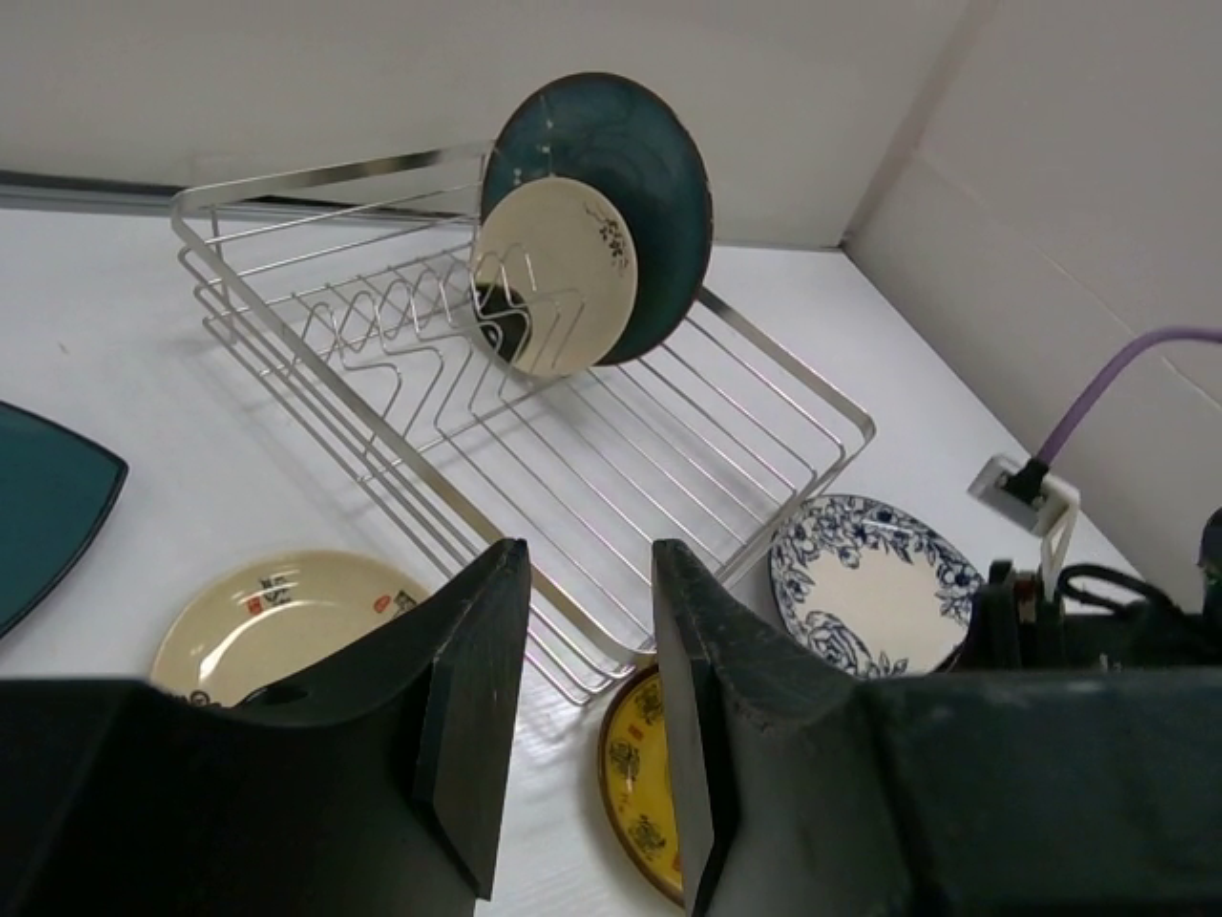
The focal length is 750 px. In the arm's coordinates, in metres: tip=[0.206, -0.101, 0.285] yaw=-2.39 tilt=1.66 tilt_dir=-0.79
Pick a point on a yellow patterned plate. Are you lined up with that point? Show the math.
Yellow patterned plate: pixel (634, 763)
Where the gripper would land if lowered vertically: (397, 914)
Offset right in the image ≈ 0.119 m
Offset up in the image ≈ 0.086 m
Image right, in the arm's axes = (cos(yaw), sin(yaw)) = (cos(-2.39), sin(-2.39)) = (-0.731, -0.683)
Image up, in the arm's axes = (-sin(yaw), cos(yaw)) = (0.683, -0.731)
Move = offset right * image right + offset up * image up = 0.119 * (-0.731, -0.683) + 0.086 * (0.683, -0.731) = (-0.028, -0.144) m
Goal = tip + move = (0.206, -0.101) + (-0.028, -0.144) = (0.178, -0.245) m
Distance to move = sqrt((-0.028)^2 + (-0.144)^2) = 0.147 m
Lined up (within 0.02 m)? 0.147 >= 0.02, so no
